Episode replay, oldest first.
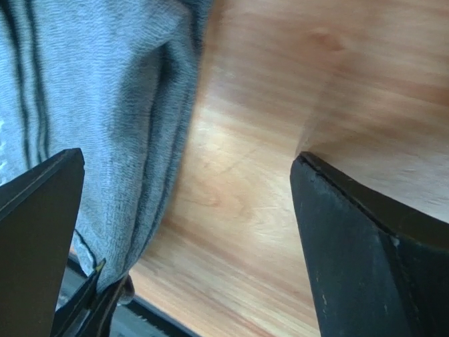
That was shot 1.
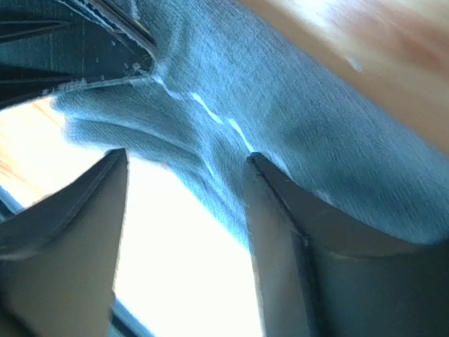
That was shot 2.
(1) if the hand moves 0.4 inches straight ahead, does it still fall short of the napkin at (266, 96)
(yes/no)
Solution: Yes.
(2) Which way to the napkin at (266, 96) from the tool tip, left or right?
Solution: Confirmed: right.
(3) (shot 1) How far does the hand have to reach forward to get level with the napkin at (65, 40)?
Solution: Around 2.1 inches to go.
